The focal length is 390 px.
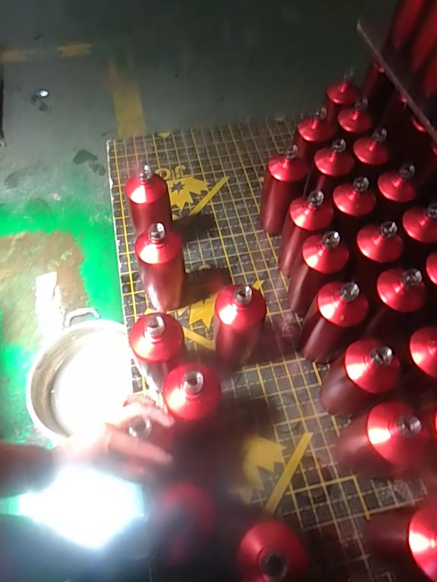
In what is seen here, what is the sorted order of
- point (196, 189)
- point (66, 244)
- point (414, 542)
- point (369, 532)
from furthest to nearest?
point (66, 244) → point (196, 189) → point (369, 532) → point (414, 542)

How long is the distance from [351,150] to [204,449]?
0.63m

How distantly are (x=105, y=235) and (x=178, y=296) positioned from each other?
0.86 metres

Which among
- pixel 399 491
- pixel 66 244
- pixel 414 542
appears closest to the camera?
pixel 414 542

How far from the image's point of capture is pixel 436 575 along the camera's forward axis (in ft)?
1.48

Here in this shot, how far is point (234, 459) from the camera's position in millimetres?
653

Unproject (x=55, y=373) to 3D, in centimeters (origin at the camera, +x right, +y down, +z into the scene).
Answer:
(-47.8, 24.1, 115.3)

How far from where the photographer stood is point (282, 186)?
2.641 feet

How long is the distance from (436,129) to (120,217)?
2.233 ft

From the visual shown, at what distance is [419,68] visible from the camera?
0.82m

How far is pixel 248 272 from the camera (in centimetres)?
84.2

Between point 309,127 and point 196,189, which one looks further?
point 196,189

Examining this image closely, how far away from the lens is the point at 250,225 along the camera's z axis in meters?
0.91

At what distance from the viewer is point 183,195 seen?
3.120 ft

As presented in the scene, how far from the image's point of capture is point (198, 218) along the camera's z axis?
91.6 centimetres

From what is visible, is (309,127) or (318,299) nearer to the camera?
(318,299)

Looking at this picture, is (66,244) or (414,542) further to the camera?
(66,244)

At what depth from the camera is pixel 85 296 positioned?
1430 mm

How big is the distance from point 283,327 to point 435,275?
0.922 feet

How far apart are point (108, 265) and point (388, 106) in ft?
3.44

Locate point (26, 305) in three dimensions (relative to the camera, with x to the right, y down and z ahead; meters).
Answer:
(-0.687, 0.053, 1.412)

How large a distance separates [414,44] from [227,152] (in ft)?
1.52

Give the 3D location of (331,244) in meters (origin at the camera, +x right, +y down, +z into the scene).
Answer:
(0.181, -0.075, 0.635)
